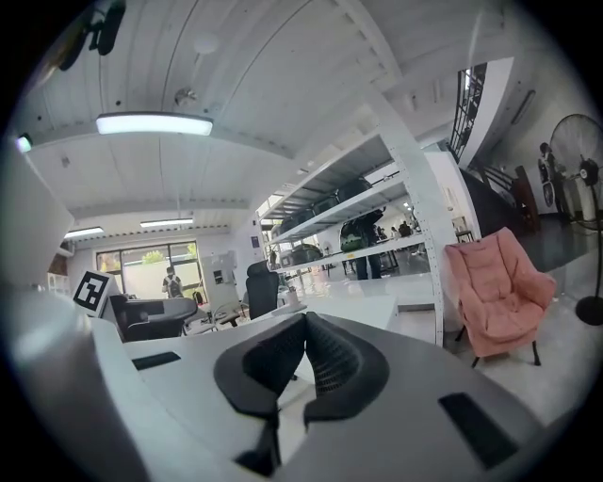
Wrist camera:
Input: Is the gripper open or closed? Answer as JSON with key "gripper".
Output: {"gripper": "closed"}
Input: what depth is the spot at (216, 210) at
Report lengths in metres. Leave out the unit.
Output: 3.70
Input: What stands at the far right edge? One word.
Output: Fan
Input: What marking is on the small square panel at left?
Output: A black-and-white square tag pattern
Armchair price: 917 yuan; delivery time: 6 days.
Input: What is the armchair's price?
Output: 917 yuan
